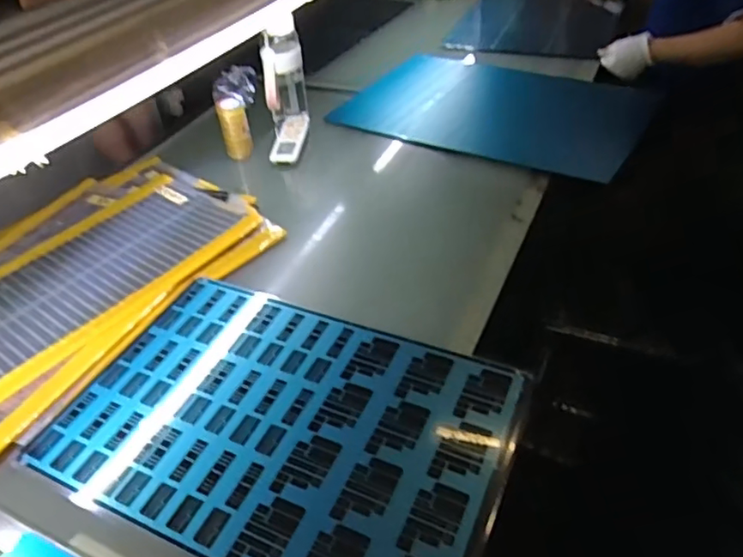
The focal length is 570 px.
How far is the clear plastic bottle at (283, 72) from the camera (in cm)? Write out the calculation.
Edge pixels: (276, 18), (287, 116)
Real span ~ 20.0 cm
Apparent span = sqrt((287 - 276)**2 + (116 - 18)**2) = 99 px
Depth = focal length * real span / apparent span = 570 * 20.0 / 99 = 115.2 cm
